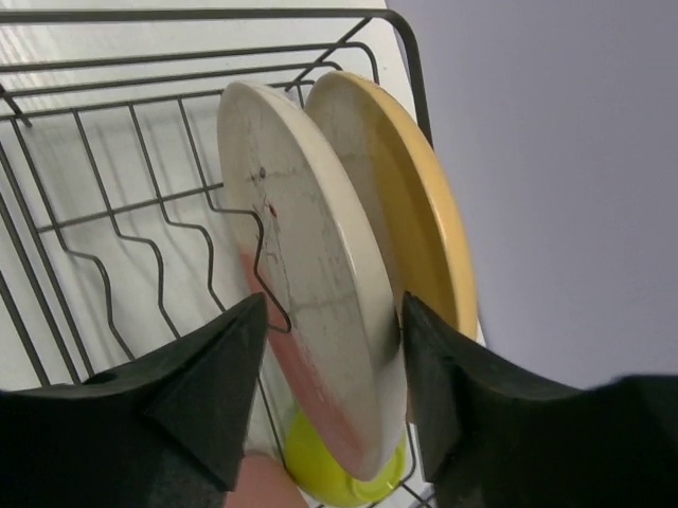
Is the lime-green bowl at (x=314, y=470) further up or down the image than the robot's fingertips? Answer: down
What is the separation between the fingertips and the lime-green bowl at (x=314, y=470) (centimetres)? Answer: 23.2
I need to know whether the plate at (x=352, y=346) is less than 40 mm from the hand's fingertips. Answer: yes
